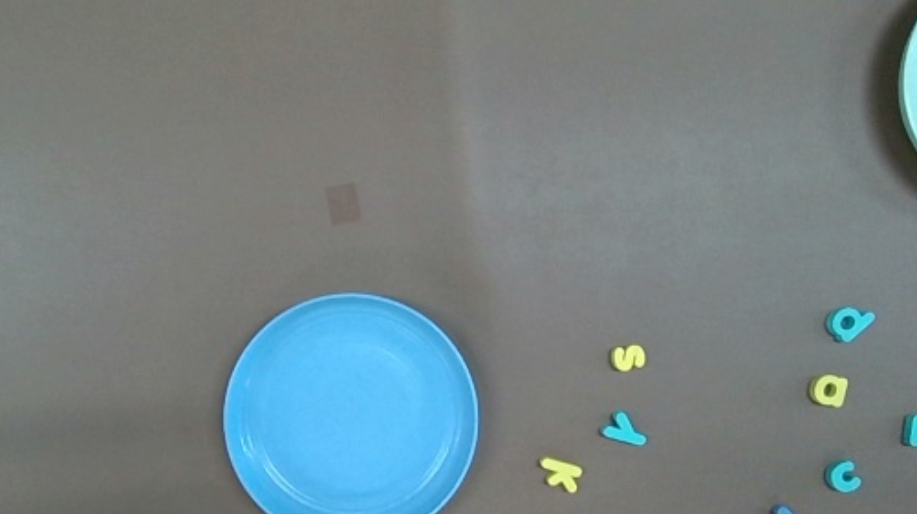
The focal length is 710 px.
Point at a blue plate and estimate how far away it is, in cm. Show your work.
Location: (352, 421)
Endpoints: (224, 418), (478, 418)
Size in the image = 478 − 224 = 254 px
Actual size ≈ 19.7 cm
Distance = focal length × actual size / size in the image = 710 × 19.7 / 254 = 55.1 cm
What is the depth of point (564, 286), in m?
0.56
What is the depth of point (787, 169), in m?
0.56
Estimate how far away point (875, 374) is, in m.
0.57
